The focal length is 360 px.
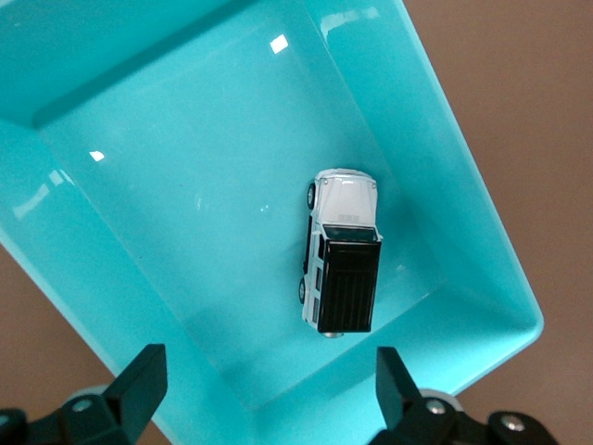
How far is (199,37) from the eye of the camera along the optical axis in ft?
0.870

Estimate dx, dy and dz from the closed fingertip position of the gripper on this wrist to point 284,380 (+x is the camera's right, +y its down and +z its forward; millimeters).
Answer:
(-2, 81, 158)

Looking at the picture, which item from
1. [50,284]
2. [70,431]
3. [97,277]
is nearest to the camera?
[70,431]

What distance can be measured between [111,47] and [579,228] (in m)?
0.437

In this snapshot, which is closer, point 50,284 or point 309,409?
point 50,284

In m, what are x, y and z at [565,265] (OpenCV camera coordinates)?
(0.269, 0.042, 0.357)

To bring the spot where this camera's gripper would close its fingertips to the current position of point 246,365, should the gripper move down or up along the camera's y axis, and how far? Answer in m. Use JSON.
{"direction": "down", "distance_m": 0.064}

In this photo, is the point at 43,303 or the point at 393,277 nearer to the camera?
the point at 43,303

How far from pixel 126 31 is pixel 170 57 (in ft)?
0.129

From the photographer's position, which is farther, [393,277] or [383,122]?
[393,277]

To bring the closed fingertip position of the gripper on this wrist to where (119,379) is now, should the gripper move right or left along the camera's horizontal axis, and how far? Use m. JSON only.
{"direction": "left", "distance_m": 0.050}

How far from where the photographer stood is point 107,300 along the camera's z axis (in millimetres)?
221

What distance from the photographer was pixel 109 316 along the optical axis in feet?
0.706

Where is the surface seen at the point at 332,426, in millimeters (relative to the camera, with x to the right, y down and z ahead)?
(25, 151, 265)

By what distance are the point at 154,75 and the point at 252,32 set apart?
8.1 centimetres

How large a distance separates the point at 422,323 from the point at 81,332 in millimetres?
259

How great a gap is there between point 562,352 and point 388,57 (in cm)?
35.9

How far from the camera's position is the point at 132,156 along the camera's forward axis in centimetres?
26.9

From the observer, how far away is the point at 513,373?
1.201 feet

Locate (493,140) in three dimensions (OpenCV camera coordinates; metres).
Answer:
(0.176, -0.075, 0.321)

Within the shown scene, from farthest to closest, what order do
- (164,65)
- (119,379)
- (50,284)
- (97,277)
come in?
(164,65) → (97,277) → (50,284) → (119,379)

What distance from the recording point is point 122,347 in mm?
210

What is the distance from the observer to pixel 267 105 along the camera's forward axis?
28.2 centimetres

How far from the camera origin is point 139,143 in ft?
0.881

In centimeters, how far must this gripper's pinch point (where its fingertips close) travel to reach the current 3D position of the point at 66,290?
12.2

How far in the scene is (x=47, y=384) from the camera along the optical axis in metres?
0.282

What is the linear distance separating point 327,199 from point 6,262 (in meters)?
0.243
